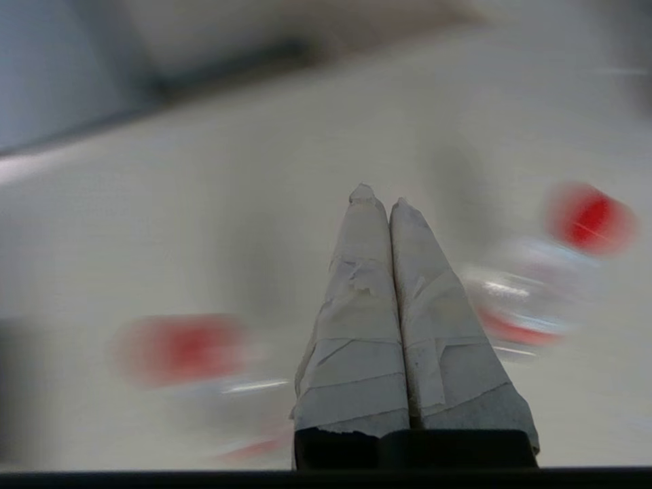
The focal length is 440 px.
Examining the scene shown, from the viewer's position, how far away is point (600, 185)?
469mm

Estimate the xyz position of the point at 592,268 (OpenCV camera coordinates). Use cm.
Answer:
(26.8, 2.4, 42.2)

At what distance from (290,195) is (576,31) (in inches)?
19.06

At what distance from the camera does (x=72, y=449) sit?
361 mm

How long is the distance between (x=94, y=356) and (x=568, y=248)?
1.538 feet

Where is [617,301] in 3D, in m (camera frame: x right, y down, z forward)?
(0.282, 0.055, 0.404)

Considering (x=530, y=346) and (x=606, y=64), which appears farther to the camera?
(x=606, y=64)

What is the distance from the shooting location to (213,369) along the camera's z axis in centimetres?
38.9

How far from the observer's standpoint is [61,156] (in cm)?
52.6

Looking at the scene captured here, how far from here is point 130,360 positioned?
0.40 metres

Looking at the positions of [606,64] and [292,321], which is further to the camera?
[606,64]

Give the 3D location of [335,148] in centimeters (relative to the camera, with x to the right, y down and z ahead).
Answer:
(1.2, -11.2, 51.2)

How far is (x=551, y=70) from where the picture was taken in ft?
1.84

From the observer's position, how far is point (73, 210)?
19.09 inches

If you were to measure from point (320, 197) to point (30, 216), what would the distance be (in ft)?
1.02

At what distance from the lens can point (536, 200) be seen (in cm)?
46.3

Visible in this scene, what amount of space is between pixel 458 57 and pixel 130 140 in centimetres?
43.7

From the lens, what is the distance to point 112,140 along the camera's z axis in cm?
53.5

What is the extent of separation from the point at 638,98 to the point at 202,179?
548 mm

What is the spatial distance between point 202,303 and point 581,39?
0.61 metres
